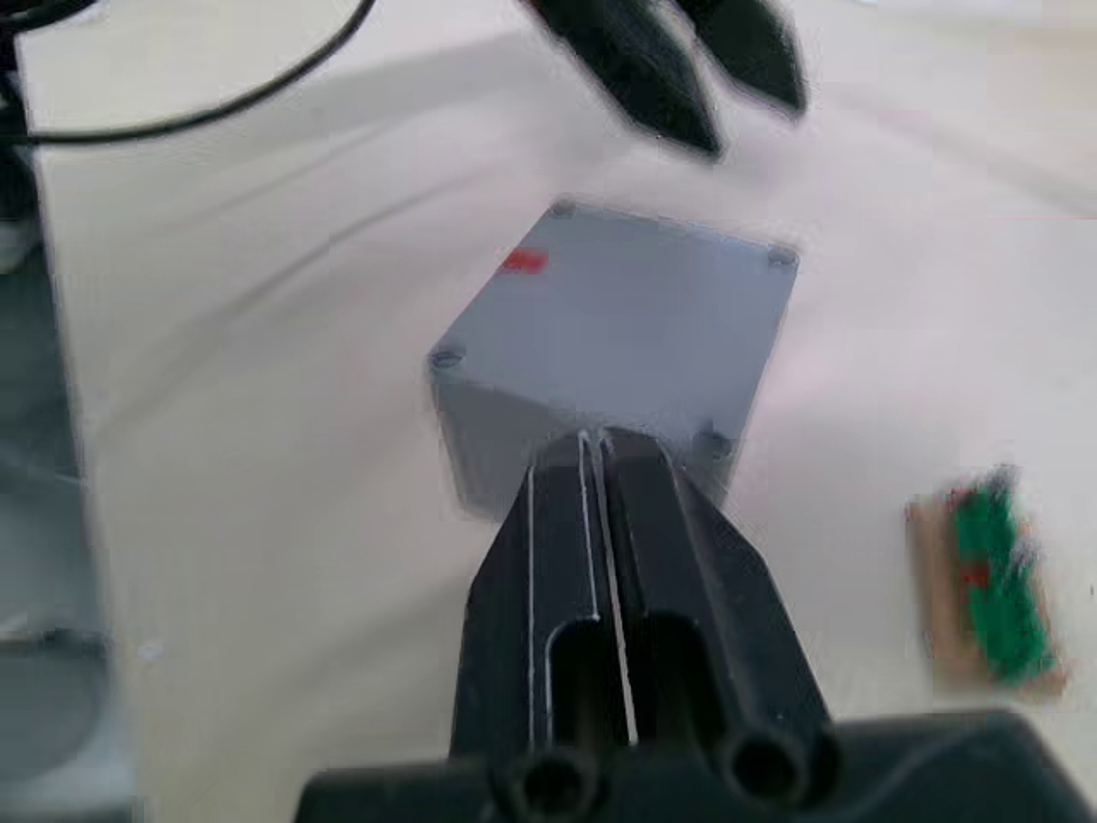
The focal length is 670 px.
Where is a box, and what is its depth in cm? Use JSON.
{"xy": [616, 343], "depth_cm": 13.6}
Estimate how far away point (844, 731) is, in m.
0.050
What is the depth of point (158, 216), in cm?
26.5
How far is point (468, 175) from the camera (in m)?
0.287
